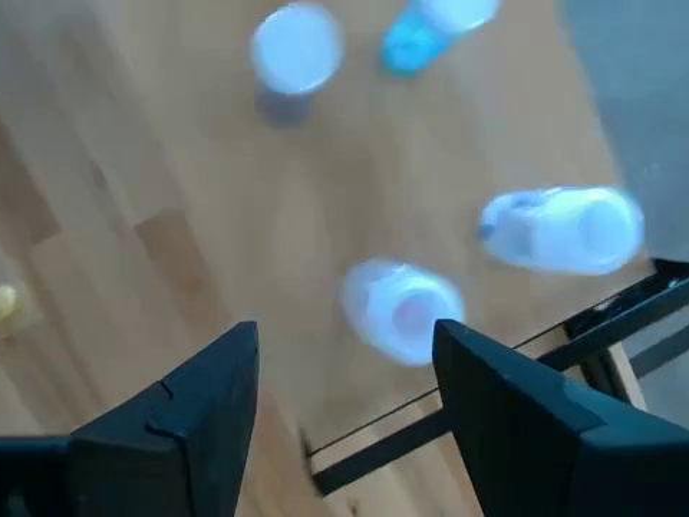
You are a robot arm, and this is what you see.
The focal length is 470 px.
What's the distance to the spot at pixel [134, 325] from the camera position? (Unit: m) 0.338m
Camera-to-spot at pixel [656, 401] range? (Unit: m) 1.438m
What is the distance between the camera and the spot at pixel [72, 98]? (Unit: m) 0.315m
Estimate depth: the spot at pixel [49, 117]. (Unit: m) 0.313m
